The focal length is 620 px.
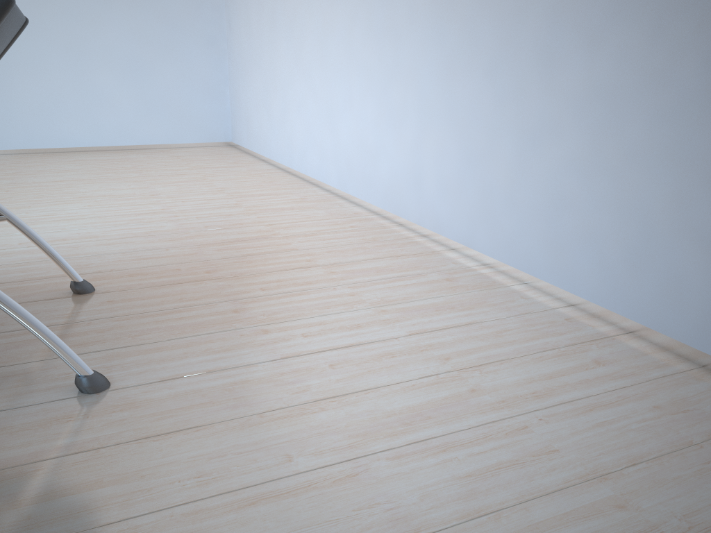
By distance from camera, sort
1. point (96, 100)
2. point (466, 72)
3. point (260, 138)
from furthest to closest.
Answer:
point (96, 100) → point (260, 138) → point (466, 72)

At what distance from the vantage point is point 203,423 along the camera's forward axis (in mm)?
1399

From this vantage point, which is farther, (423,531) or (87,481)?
(87,481)

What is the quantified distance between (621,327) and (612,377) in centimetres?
37

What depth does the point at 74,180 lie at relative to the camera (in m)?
4.34

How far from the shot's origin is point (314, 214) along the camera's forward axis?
3425 mm

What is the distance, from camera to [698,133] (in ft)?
5.37

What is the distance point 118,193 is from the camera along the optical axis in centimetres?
391

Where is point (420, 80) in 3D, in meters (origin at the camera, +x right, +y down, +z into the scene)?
(0.30, -0.87, 2.87)

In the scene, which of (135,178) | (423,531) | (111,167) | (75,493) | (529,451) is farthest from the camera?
(111,167)

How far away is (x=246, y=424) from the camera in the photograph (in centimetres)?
140

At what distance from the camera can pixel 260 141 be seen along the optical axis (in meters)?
5.40

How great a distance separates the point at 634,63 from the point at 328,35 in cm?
237

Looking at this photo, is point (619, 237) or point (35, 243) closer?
point (619, 237)

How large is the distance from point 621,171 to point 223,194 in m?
2.63

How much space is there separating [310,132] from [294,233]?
4.78ft

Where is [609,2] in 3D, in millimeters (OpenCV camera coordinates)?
(762, -793, 1848)

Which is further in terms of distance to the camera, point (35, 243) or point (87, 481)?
point (35, 243)

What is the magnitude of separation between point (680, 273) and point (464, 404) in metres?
0.76

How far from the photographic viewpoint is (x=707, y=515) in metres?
1.13

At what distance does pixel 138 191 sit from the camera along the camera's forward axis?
399cm

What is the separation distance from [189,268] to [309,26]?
226 centimetres

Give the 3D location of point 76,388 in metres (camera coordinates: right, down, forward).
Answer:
(-0.70, 0.31, 1.55)
